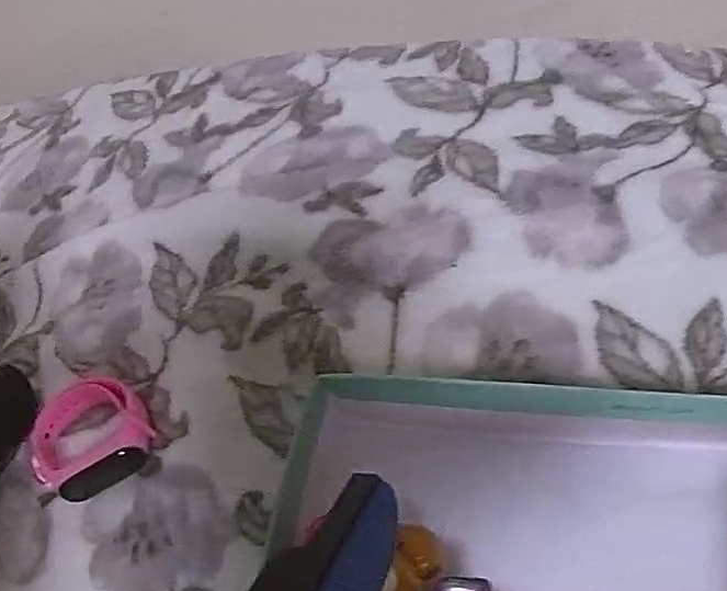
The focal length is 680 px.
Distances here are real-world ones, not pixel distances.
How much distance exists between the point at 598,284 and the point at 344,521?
18.6cm

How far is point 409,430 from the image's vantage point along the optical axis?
0.24 metres

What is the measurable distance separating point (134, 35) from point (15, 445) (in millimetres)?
290

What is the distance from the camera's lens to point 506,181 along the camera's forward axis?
0.981 ft

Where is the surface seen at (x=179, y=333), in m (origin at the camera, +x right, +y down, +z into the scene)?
(-0.085, 0.017, 0.301)

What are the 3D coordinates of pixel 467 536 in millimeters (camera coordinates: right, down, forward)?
(31, 79, 212)

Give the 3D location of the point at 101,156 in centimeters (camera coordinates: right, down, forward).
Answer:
(-17.4, -8.6, 40.8)

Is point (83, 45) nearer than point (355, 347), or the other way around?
point (355, 347)

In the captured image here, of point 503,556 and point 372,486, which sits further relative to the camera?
point 503,556

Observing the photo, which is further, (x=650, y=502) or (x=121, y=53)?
(x=121, y=53)

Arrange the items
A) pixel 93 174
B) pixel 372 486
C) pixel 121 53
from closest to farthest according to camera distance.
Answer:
pixel 372 486 < pixel 93 174 < pixel 121 53

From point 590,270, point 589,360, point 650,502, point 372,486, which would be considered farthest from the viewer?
point 590,270

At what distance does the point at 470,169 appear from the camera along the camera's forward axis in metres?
0.31

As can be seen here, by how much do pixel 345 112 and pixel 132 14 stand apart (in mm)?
198

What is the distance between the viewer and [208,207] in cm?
34.1

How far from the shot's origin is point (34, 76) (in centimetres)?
49.0

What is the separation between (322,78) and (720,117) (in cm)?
22.4

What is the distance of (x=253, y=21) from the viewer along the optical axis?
0.41m

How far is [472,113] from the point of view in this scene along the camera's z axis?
33.4 cm

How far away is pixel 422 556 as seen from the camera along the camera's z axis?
190mm

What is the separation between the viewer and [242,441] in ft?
0.85

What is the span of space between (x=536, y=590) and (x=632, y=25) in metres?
0.31

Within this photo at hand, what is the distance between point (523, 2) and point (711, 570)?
0.31 m
